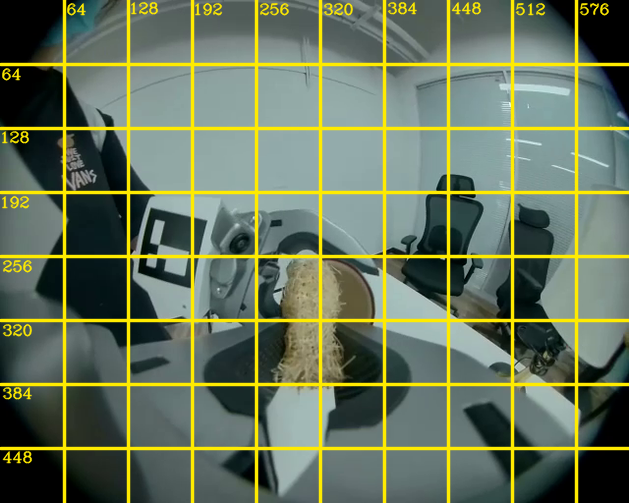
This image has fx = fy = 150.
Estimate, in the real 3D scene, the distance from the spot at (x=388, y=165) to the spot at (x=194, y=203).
207.2 cm

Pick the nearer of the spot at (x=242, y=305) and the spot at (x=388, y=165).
The spot at (x=242, y=305)

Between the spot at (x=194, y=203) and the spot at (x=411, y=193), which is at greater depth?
The spot at (x=411, y=193)

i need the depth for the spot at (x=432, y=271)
99.6 cm

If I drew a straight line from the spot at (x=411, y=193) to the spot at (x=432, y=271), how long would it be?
119.1 cm

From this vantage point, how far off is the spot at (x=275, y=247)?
12.6 cm

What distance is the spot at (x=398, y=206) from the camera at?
190.8 cm

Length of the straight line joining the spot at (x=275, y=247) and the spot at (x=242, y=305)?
6.1 cm

